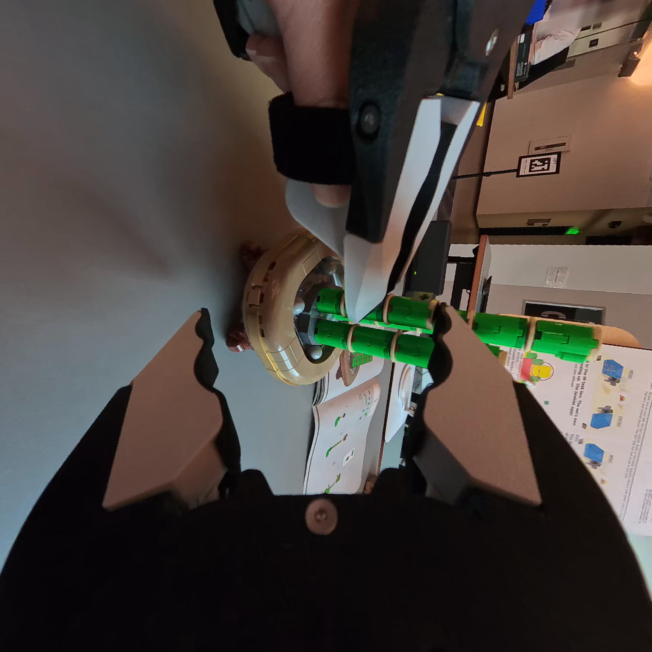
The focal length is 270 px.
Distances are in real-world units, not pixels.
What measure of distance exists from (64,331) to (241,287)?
0.305ft

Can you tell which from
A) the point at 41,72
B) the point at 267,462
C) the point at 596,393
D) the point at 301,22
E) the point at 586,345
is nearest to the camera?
the point at 301,22

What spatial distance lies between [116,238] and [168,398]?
88 mm

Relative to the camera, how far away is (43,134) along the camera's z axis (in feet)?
0.323

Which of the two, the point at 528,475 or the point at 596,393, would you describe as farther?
the point at 596,393

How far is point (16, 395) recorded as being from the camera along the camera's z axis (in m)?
0.103

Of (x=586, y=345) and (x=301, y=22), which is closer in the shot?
(x=301, y=22)

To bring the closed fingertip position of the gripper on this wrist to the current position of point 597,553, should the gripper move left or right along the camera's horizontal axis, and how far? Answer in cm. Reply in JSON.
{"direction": "right", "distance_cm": 5.0}

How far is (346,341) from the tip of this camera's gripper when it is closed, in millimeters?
27

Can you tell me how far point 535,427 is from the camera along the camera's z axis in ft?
0.231

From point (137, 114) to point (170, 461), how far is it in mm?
146

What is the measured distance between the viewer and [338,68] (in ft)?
0.251

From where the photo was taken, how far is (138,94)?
0.394 feet

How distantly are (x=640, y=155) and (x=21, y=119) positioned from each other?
8048mm

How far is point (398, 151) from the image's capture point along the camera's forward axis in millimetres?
74

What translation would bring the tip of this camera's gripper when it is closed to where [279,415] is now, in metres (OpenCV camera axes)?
(-0.040, 0.092, 0.089)

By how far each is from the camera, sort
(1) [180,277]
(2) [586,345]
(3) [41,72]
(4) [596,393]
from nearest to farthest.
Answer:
(3) [41,72] < (2) [586,345] < (1) [180,277] < (4) [596,393]

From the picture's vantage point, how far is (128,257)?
0.127 m

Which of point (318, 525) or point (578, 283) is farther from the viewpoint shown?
point (578, 283)

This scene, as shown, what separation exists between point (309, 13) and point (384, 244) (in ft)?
0.209

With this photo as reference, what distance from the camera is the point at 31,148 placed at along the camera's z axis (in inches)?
3.80

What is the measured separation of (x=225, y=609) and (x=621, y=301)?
493.8 centimetres

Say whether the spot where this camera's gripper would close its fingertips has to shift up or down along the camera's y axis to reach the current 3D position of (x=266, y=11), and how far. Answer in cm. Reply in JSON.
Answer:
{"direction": "up", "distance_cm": 8.7}

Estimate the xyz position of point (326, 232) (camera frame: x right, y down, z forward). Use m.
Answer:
(0.000, -0.042, 0.122)

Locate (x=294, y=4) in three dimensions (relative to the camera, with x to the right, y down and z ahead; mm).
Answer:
(-8, -82, 69)

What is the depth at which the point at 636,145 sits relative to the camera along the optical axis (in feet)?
16.114

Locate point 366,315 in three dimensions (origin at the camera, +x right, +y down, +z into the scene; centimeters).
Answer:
(2.2, -0.6, 15.1)
